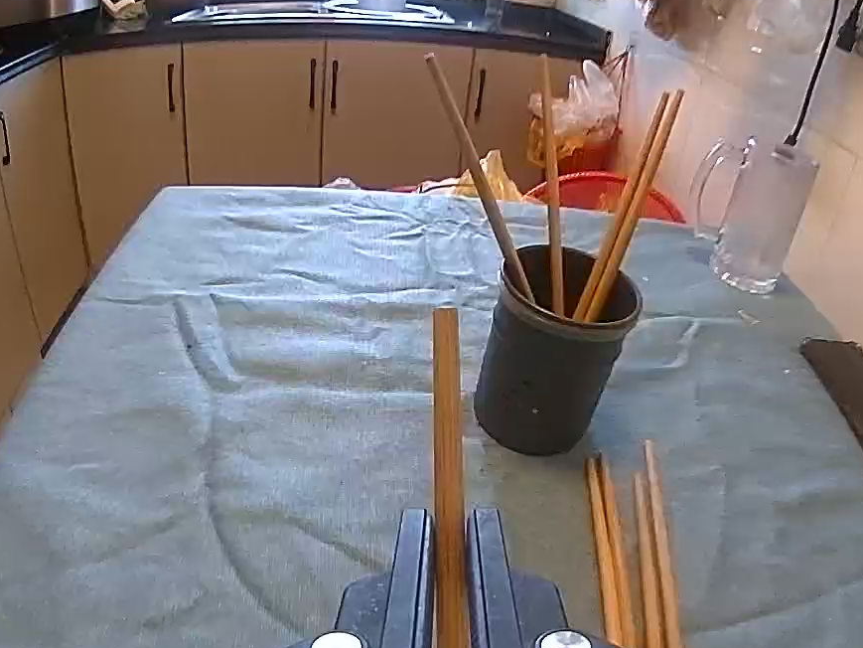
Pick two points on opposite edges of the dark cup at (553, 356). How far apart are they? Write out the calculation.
True size ~ 7.1 cm
Edges: (489, 334), (608, 375)
Apparent size = sqrt((608 - 489)**2 + (375 - 334)**2) = 126 px
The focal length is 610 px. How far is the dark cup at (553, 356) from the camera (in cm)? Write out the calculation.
Distance from the camera = focal length * true size / apparent size = 610 * 7.1 / 126 = 34.4 cm
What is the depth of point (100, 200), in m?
1.496
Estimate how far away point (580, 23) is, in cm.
156.9
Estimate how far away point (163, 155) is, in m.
1.451
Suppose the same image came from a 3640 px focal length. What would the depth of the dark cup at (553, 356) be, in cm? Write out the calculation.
Distance from the camera = focal length * true size / apparent size = 3640 * 7.1 / 126 = 205.1 cm
